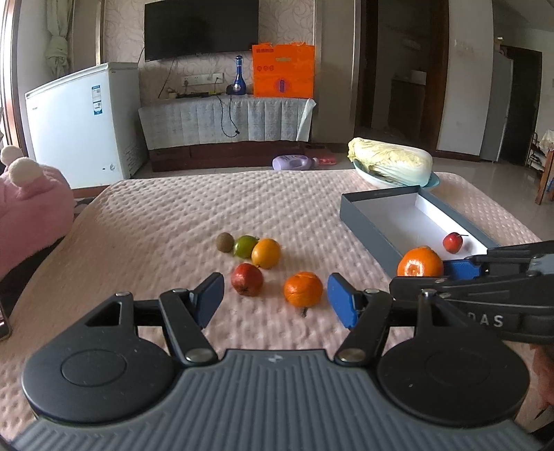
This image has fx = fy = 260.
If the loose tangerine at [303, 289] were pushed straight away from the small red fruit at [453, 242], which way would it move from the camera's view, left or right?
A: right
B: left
B

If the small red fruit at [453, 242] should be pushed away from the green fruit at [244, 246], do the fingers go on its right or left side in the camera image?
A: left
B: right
A

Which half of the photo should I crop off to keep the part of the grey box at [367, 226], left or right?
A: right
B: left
B

